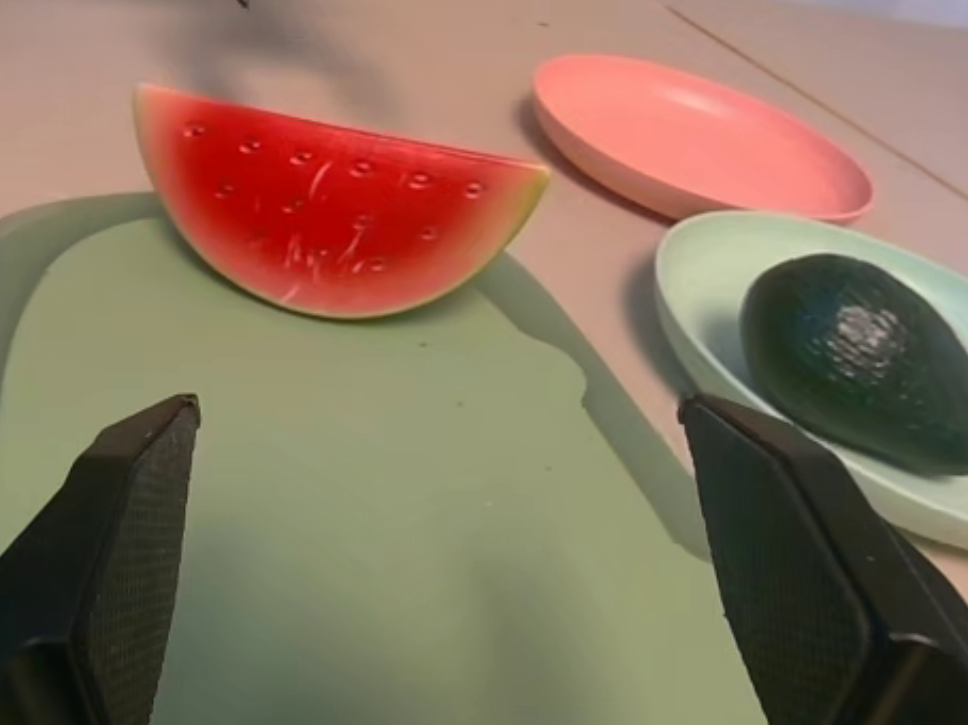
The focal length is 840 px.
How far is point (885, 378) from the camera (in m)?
0.275
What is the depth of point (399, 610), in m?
0.209
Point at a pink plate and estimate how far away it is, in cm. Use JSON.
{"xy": [666, 137], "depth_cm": 49.4}
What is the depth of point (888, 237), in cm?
47.0
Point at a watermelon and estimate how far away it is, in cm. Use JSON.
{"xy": [333, 222], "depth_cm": 27.6}
